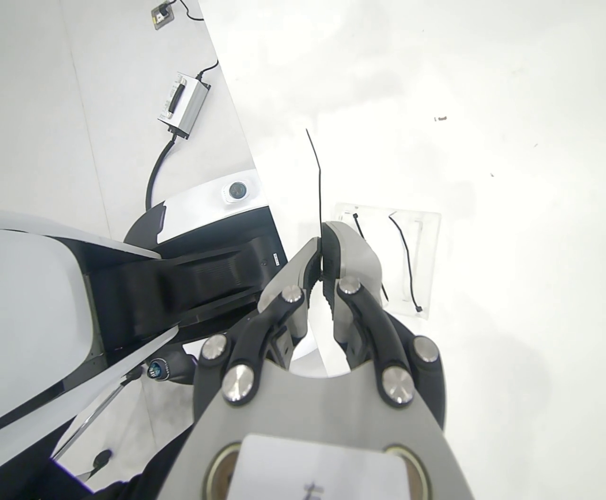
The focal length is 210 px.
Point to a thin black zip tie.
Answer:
(319, 183)

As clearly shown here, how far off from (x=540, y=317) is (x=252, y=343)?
26.7 centimetres

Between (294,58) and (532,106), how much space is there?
0.260 metres

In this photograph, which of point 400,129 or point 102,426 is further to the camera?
point 102,426

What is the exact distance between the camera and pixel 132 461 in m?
1.015

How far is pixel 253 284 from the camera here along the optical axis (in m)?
0.656

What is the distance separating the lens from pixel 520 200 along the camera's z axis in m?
0.205

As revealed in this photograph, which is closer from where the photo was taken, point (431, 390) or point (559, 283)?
point (431, 390)

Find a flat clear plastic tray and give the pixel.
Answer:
(434,246)

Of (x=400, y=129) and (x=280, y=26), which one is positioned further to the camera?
(x=280, y=26)

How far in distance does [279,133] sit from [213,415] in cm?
26.3

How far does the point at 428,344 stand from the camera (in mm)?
70

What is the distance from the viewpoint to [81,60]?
122.1 centimetres

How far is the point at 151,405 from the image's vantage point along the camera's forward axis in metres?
1.011

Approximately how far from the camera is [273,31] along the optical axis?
0.856ft

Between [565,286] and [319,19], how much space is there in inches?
15.12

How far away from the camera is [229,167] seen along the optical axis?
3.303 ft

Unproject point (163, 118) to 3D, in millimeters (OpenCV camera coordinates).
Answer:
(-749, -546, 1001)

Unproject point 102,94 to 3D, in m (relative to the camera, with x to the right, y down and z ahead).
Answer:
(-1.224, -0.779, 1.177)

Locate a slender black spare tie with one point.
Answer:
(408, 256)
